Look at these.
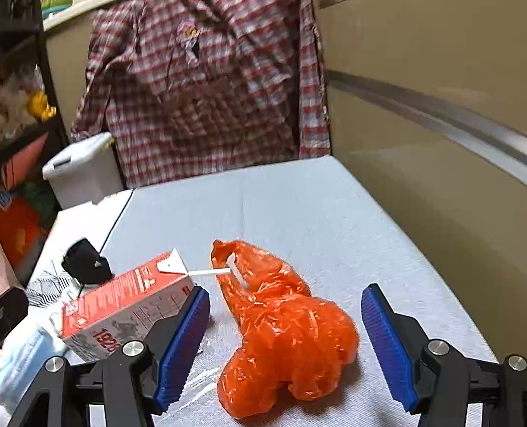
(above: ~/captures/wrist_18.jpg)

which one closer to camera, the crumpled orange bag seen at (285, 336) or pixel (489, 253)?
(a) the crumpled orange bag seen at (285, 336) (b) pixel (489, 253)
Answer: a
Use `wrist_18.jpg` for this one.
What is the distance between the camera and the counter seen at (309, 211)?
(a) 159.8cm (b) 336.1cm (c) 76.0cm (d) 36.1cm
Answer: d
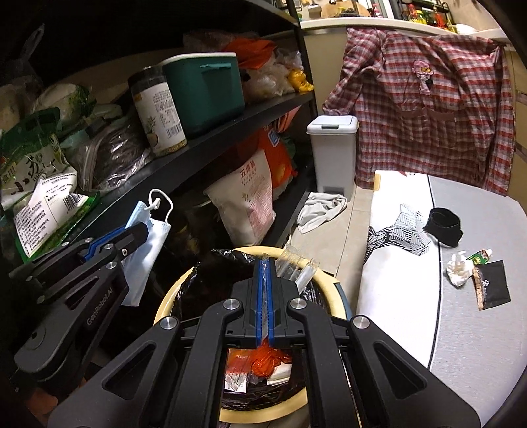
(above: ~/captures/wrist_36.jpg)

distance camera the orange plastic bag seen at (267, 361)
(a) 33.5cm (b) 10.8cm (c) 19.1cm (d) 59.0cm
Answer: a
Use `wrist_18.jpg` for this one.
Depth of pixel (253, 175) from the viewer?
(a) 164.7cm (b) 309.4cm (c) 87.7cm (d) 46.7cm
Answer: d
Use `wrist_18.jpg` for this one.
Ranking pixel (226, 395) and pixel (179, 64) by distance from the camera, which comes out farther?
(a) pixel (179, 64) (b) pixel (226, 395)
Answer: a
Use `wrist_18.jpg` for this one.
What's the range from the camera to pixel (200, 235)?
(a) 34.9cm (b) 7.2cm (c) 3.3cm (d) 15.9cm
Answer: a
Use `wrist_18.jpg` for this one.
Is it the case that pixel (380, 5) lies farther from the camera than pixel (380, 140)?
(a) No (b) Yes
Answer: a
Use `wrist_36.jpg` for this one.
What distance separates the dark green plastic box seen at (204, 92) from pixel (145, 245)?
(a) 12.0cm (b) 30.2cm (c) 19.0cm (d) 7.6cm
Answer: b
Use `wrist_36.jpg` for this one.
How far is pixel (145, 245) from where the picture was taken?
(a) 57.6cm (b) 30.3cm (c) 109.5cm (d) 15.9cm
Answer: d
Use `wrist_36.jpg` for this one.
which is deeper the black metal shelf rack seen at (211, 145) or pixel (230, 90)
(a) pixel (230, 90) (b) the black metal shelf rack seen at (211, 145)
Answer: a
